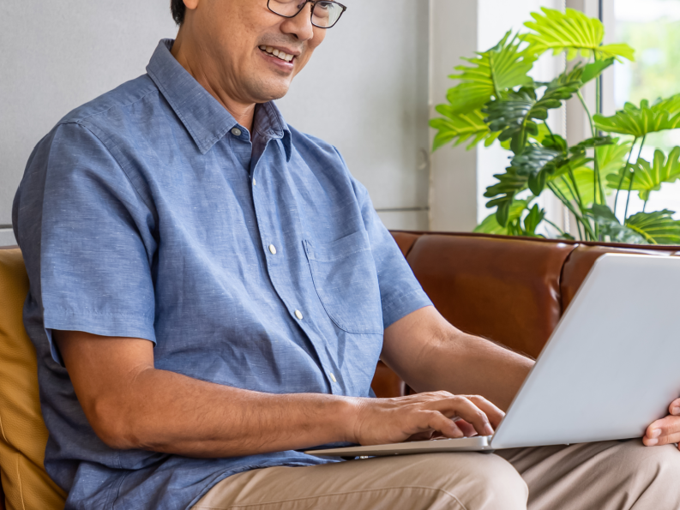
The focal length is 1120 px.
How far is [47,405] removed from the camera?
168cm

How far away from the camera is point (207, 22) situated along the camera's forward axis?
1807mm

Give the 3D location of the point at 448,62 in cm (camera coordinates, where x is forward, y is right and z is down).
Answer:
(314, 30, -54)

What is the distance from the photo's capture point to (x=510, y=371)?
5.88ft

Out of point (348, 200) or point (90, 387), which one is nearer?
point (90, 387)

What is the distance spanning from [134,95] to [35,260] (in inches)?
12.1

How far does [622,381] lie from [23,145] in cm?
147

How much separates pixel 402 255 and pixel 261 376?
52 centimetres

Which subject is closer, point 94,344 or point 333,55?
point 94,344

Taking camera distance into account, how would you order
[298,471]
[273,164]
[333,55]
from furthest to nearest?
1. [333,55]
2. [273,164]
3. [298,471]

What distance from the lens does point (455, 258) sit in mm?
2156

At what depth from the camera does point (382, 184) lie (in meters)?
3.09

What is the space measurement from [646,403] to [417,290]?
1.80 feet

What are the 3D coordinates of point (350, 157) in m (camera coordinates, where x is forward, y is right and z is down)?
(3.02, 0.03, -0.26)

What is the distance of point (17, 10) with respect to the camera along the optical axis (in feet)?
7.82

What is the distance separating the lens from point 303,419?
1.50 m

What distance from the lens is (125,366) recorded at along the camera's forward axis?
4.96ft

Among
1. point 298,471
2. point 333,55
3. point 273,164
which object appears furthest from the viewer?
point 333,55

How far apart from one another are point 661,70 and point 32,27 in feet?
5.61

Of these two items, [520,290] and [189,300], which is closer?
[189,300]

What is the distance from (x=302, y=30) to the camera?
183 cm

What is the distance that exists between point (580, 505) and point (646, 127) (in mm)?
1252

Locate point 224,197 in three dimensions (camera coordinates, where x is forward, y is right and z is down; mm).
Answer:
(1716, -176, -88)
